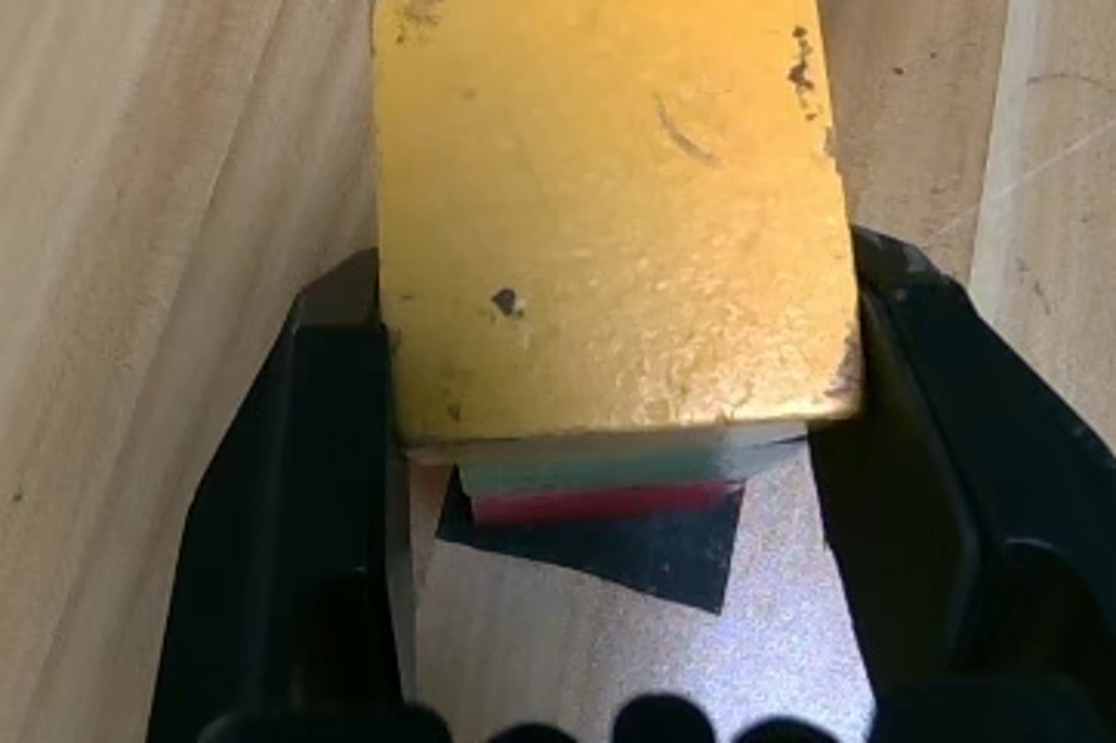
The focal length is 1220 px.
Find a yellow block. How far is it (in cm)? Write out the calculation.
Position in the image: (615, 198)
Edges: (380, 245), (847, 205)
Apparent span = √((847 - 380)² + (245 - 205)²) = 469 px
True span ≈ 4.1 cm
Depth = focal length · true span / apparent span = 1220 · 4.1 / 469 = 10.7 cm
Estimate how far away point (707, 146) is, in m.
0.108
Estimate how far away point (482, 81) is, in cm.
11.0
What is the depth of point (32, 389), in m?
0.220
